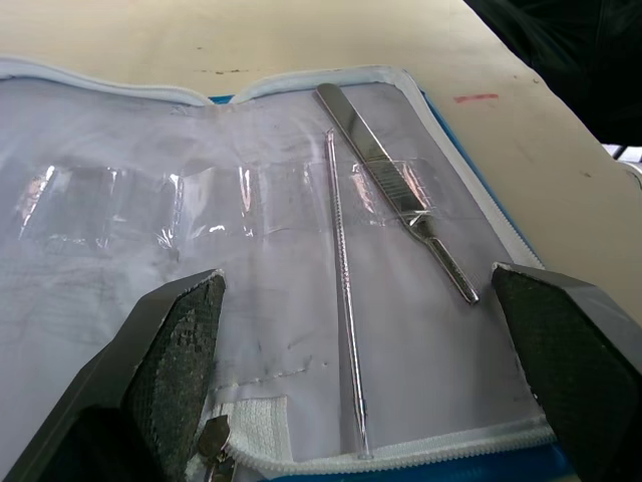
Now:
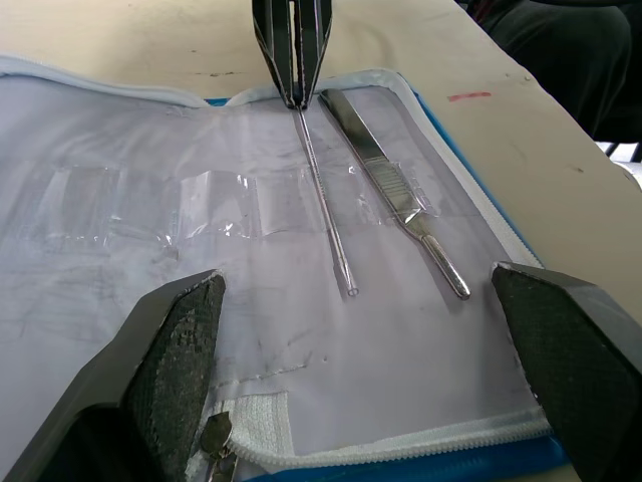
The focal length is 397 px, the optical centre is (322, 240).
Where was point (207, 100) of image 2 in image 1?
[211, 98]
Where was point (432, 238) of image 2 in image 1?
[438, 242]
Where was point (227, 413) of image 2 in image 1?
[225, 416]
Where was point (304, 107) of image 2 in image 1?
moved
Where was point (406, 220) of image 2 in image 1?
[411, 222]
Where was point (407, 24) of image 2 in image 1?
[415, 22]
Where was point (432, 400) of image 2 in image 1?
[433, 407]
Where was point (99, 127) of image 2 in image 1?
[103, 125]
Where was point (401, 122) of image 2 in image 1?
[407, 122]
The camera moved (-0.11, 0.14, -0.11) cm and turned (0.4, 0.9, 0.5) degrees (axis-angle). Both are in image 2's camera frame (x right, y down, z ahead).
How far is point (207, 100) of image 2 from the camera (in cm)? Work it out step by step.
Match in image 1: (211, 98)
Lens distortion: small
Corrected for the turn = (211, 98) rotated by (-0.4, -0.9, -0.5) degrees = (203, 101)
Parallax in x = 203 − 207 = -4 px, too small to triangulate
Estimated depth ≈ 17.8 cm
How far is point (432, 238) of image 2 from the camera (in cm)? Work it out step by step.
Match in image 1: (438, 242)
Lens distortion: small
Corrected for the turn = (438, 242) rotated by (-0.4, -0.9, -0.5) degrees = (431, 244)
Parallax in y = 244 − 238 = 6 px, too small to triangulate
Estimated depth ≈ 11.2 cm
